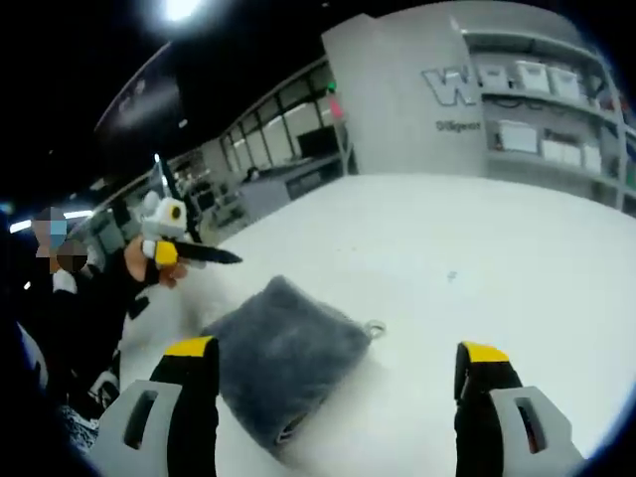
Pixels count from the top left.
how far is the spot at <296, 307> from the spot at <324, 251> in real life
I need it in centimeters. Leave out the unit. Answer: 23.8
how far is the spot at <275, 422> from the spot at <166, 272> in real life
I need it in centimeters. Leave out the unit. Answer: 29.2
how far is the spot at <198, 160> from the spot at <290, 123> in real life
I need it in centimeters. Leave out the unit. Answer: 316.2
Less than 300 cm between the lens and the spot at <198, 160>? Answer: Nope.
Is the spot at <296, 307> less than 50 cm away from where the picture was taken? Answer: Yep.
Is the spot at <290, 123> less than 890 cm out from the lens? Answer: Yep.
i need the depth for the spot at <474, 182>
I need it in centimeters. Leave out the unit. Answer: 60.9
